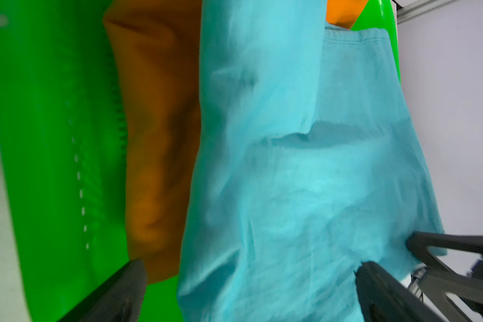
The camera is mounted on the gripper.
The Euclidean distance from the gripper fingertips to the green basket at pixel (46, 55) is 4.6 in.
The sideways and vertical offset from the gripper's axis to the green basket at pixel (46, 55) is 3.2 in to the left and 3.1 in up.
